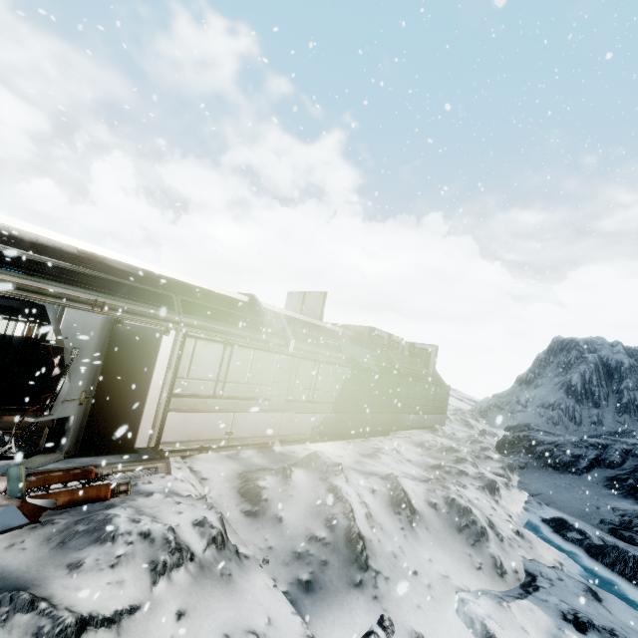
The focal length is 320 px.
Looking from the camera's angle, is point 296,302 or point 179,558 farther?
point 296,302

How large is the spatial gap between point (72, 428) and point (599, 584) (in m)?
12.5

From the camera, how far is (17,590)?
332 centimetres

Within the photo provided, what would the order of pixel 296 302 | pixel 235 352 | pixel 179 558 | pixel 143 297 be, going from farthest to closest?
1. pixel 296 302
2. pixel 143 297
3. pixel 235 352
4. pixel 179 558

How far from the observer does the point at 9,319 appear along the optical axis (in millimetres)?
11383

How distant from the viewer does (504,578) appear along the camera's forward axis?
6668mm

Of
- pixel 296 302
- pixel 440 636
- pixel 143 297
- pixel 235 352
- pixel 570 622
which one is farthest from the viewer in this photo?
pixel 296 302

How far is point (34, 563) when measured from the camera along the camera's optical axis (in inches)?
147

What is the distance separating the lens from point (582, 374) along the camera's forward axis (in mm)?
29203

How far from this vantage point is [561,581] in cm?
682

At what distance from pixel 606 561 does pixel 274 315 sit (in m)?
11.5

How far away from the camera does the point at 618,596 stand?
7582mm

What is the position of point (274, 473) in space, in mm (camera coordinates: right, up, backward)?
(-1015, -3523, -7297)

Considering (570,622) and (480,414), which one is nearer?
(570,622)

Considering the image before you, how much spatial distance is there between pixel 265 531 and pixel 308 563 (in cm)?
98

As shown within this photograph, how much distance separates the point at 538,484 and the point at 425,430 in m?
5.77

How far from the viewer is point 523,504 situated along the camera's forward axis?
1185cm

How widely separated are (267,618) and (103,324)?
5569 millimetres

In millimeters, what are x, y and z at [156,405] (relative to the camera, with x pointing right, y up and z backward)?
(-3716, -1966, -7273)

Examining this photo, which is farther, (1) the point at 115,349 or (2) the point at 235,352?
(2) the point at 235,352

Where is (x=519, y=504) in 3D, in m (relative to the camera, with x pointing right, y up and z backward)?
(7.34, -6.80, -11.66)

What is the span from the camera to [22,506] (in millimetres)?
4301

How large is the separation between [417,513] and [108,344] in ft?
25.8
